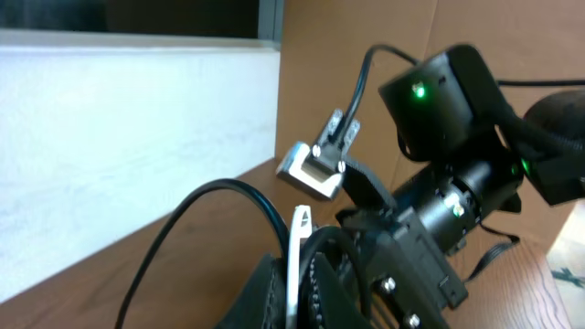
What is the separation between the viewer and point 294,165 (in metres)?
0.187

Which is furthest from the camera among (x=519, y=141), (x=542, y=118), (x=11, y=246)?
(x=11, y=246)

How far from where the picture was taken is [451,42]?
0.697 meters

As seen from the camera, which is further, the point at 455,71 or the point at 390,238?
the point at 455,71

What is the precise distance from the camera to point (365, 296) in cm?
13.2

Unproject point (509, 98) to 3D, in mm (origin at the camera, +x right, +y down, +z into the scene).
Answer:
(499, -155, 682)

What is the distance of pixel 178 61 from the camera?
60.0 centimetres

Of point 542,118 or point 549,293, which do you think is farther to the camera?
point 549,293

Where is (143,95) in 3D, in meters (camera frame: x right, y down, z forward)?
(-0.282, -0.130, 0.554)

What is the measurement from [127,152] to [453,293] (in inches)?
22.47

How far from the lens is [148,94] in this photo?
0.561m

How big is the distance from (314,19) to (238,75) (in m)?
0.273

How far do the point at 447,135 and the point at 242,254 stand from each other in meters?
0.492

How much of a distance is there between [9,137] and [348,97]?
73.0cm

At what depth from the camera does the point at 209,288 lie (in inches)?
20.19

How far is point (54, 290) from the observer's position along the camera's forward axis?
1.546 feet

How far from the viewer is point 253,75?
0.828 m

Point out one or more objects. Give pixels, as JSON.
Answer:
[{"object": "cables", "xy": [280, 225]}]
